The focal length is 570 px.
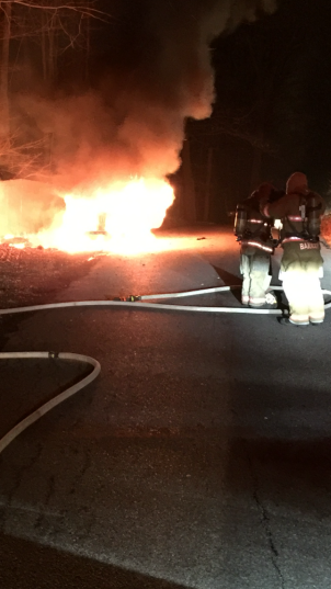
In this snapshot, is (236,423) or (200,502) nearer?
(200,502)

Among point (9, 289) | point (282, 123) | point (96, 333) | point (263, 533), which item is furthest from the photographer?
point (282, 123)

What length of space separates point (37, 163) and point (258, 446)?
1486 cm

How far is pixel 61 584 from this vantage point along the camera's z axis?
8.28ft

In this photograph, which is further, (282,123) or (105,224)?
(282,123)

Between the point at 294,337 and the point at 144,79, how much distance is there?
11801 millimetres

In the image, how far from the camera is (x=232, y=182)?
1620 inches

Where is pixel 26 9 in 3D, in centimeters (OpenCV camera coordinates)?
(-420, -862, 1731)

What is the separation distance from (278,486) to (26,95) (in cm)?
1866

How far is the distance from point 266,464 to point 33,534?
1546 mm

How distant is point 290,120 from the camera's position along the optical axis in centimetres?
3423

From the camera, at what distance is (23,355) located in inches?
219

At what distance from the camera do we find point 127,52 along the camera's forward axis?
17788 millimetres

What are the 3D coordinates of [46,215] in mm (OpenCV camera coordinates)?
(-4008, -2657, 19159)

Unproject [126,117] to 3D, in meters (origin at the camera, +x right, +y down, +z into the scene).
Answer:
(-1.14, -5.17, 16.75)

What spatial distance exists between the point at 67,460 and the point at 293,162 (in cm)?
3508

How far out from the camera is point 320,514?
3.11 metres

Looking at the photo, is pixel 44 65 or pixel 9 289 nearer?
pixel 9 289

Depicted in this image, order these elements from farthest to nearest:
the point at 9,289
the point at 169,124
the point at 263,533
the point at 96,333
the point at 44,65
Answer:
the point at 44,65 > the point at 169,124 > the point at 9,289 > the point at 96,333 > the point at 263,533

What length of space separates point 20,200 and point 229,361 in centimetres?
1415

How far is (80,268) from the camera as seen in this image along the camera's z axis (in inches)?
455

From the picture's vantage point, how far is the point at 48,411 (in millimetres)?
4398

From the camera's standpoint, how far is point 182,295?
8.81m
